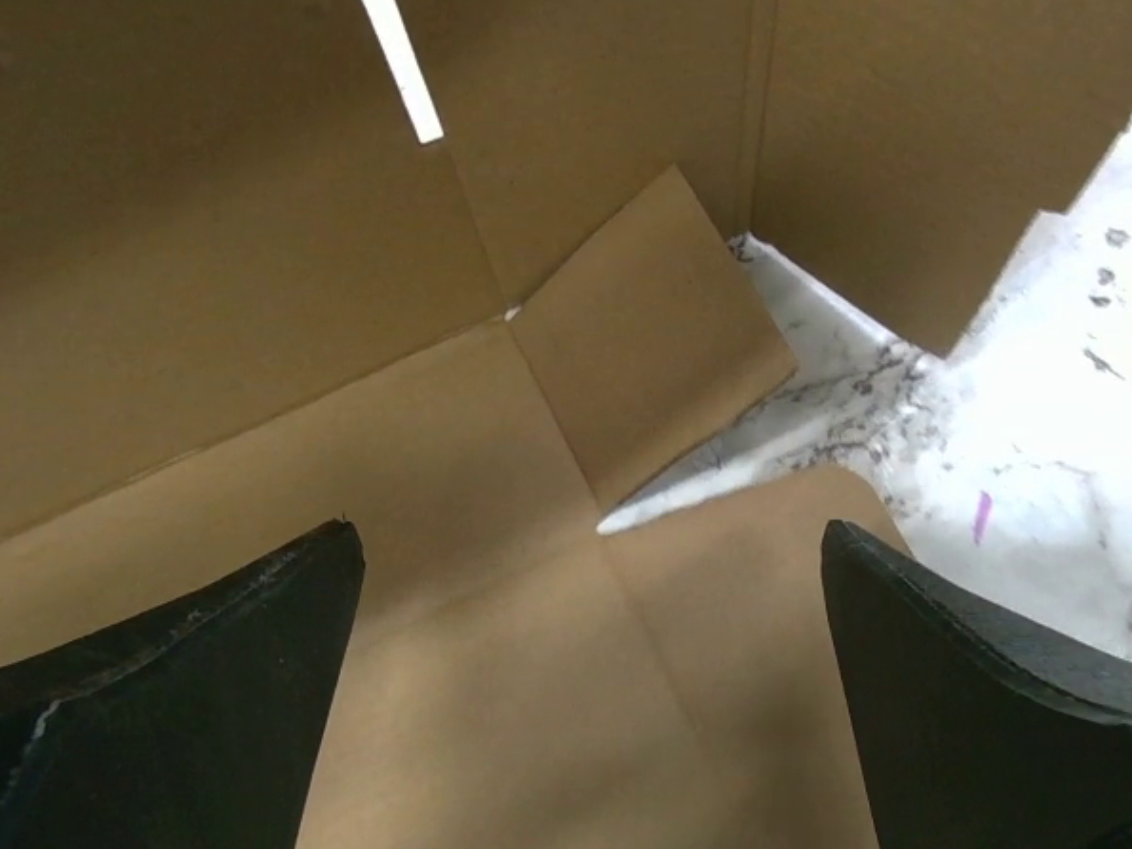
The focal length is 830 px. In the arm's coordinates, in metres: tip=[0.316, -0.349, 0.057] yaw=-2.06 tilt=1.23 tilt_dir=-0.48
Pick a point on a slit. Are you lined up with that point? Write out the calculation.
Slit: at (398, 46)
Where the gripper would land if lowered vertically: (597, 579)
Offset right in the image ≈ -0.028 m
Offset up in the image ≈ 0.068 m
Image right, in the arm's axes = (cos(yaw), sin(yaw)) = (cos(-2.06), sin(-2.06)) = (-0.470, -0.883)
Image up, in the arm's axes = (-sin(yaw), cos(yaw)) = (0.883, -0.470)
Move = offset right × image right + offset up × image up = -0.028 × (-0.470, -0.883) + 0.068 × (0.883, -0.470) = (0.073, -0.007) m
Target = tip + move = (0.316, -0.349) + (0.073, -0.007) = (0.389, -0.356) m
Length of the move = √(0.073² + (-0.007)²) = 0.073 m
Lined up (within 0.02 m)? 0.073 ≥ 0.02, so no
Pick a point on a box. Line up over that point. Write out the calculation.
Box: at (174, 349)
Where the gripper would land if lowered vertically: (597, 579)
Offset right in the image ≈ -0.082 m
Offset up in the image ≈ 0.039 m
Image right, in the arm's axes = (cos(yaw), sin(yaw)) = (cos(-2.06), sin(-2.06)) = (-0.470, -0.883)
Image up, in the arm's axes = (-sin(yaw), cos(yaw)) = (0.883, -0.470)
Move = offset right × image right + offset up × image up = -0.082 × (-0.470, -0.883) + 0.039 × (0.883, -0.470) = (0.073, 0.054) m
Target = tip + move = (0.316, -0.349) + (0.073, 0.054) = (0.389, -0.295) m
Length of the move = √(0.073² + 0.054²) = 0.091 m
Lined up to begin with (within 0.02 m)? 0.091 ≥ 0.02, so no
